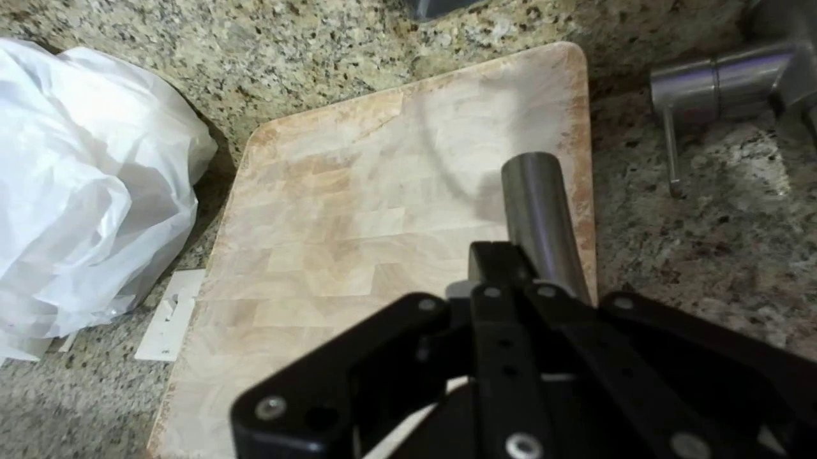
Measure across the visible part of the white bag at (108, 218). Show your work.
True size ≈ 30.1 cm
Edge pixels: (108, 55), (108, 322)
Apparent size = 322 - 55 = 267 px
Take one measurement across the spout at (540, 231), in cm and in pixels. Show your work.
True size ≈ 2.3 cm
Edge pixels: (508, 239), (572, 225)
Apparent size = √((572 - 508)² + (239 - 225)²) = 66 px
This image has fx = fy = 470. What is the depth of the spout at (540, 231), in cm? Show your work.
Depth = focal length × true size / apparent size = 470 × 2.3 / 66 = 16.4 cm
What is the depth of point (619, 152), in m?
0.392
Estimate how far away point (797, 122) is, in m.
0.289
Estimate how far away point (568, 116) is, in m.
0.349
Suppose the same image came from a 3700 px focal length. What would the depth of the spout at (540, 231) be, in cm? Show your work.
Depth = focal length × true size / apparent size = 3700 × 2.3 / 66 = 128.9 cm
